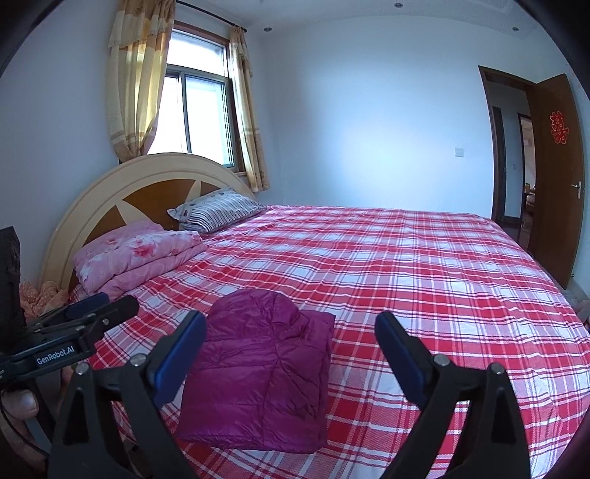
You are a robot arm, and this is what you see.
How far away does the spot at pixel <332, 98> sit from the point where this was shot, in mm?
About 1875 mm from the camera.

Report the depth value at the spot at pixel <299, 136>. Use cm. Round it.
It's about 214 cm away.

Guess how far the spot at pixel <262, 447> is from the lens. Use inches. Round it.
Looks like 7 in.

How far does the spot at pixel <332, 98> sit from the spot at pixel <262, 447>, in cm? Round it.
I get 248 cm.

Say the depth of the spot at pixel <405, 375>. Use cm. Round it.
I'd estimate 8 cm.

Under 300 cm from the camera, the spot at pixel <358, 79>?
yes

